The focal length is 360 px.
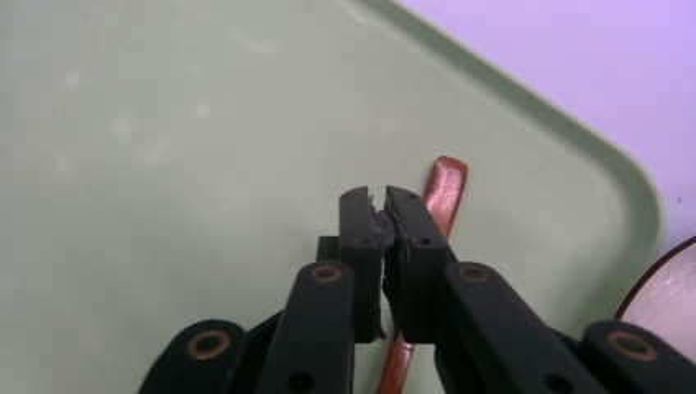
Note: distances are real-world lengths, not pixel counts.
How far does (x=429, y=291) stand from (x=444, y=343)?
0.011 m

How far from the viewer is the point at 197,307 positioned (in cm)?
15.7

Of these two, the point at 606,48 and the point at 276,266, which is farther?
the point at 606,48

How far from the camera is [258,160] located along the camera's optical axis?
6.96 inches

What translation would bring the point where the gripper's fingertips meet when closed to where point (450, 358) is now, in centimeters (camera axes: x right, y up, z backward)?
(1.2, -2.6, 4.2)

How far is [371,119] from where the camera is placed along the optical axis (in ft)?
0.591

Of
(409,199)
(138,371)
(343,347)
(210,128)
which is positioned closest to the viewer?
(343,347)

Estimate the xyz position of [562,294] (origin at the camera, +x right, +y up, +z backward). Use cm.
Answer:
(9.1, -4.2, -15.0)

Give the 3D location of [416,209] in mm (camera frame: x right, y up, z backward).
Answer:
(17, -3, -90)

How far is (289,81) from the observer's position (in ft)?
0.622

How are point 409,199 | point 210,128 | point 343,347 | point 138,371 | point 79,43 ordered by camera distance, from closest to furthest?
point 343,347 < point 409,199 < point 138,371 < point 210,128 < point 79,43

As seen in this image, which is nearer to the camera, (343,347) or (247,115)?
(343,347)

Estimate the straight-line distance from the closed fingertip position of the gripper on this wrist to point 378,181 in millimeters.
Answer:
60

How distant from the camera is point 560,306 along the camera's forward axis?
0.149 metres

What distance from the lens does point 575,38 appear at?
19.2 cm

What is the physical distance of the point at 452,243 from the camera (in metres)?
0.159

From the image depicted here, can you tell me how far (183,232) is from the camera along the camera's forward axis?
6.60 inches

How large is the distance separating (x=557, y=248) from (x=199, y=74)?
19.8cm

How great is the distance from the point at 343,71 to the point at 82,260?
0.157 m

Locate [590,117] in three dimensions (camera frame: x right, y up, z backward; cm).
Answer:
(12.2, 4.0, -17.8)

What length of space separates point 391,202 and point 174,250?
0.119m

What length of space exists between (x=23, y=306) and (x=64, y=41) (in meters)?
0.148

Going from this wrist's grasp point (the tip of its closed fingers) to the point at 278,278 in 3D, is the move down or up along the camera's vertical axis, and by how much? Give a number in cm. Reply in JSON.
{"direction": "down", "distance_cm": 3.0}

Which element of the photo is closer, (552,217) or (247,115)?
(552,217)

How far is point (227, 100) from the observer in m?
0.188

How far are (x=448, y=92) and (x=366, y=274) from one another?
137 mm

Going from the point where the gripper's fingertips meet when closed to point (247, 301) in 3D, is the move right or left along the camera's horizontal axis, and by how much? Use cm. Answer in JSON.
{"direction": "left", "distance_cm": 5.3}
